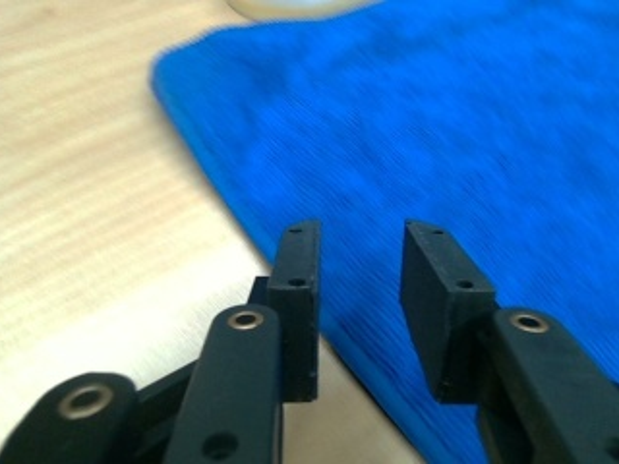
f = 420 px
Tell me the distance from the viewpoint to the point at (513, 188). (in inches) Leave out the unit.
6.3
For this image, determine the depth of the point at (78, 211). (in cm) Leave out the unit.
14.3
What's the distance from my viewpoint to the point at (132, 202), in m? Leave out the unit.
0.146
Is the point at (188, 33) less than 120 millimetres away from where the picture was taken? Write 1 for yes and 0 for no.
0
